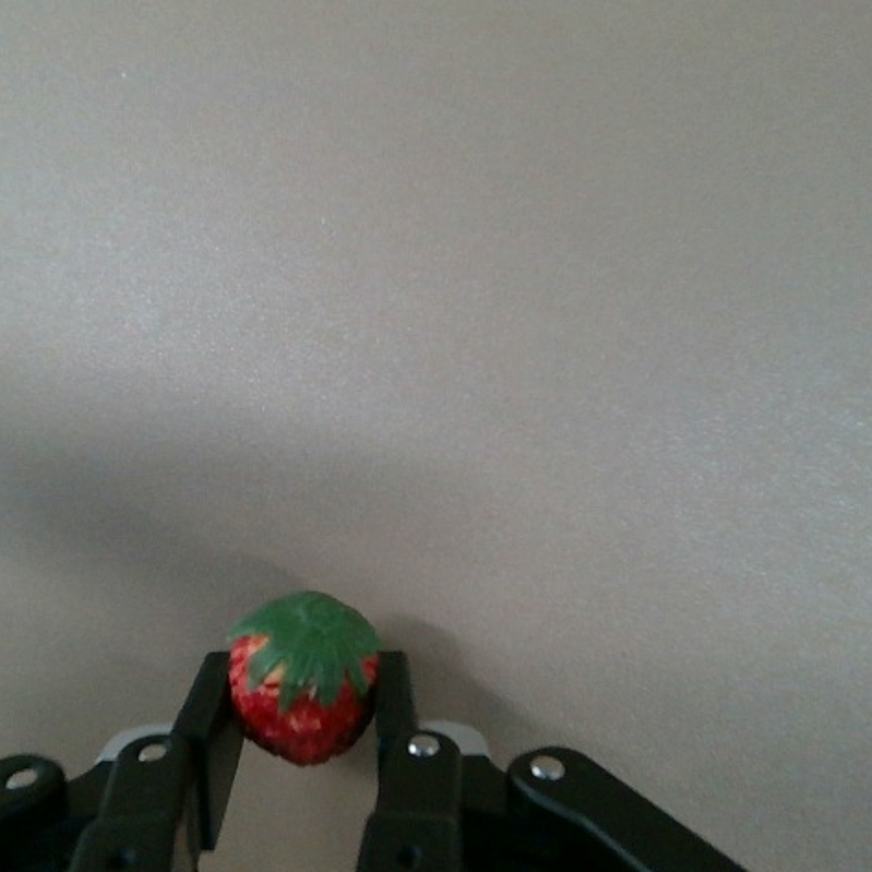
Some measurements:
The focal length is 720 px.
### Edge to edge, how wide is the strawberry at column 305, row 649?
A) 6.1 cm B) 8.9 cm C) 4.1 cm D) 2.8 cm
D) 2.8 cm

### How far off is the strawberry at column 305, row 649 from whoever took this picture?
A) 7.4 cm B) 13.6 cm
B) 13.6 cm

